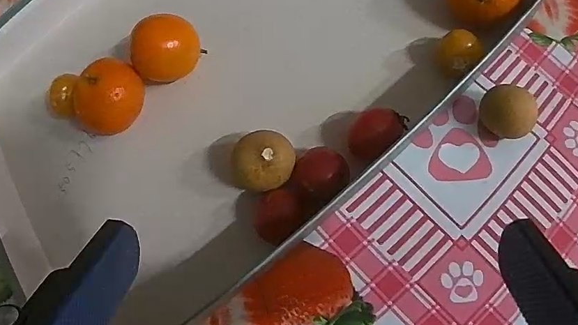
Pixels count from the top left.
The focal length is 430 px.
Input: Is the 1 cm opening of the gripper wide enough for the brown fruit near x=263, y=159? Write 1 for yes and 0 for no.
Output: 0
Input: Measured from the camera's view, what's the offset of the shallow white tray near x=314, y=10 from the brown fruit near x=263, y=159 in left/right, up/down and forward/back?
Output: right 2.0 cm, up 7.3 cm and forward 6.1 cm
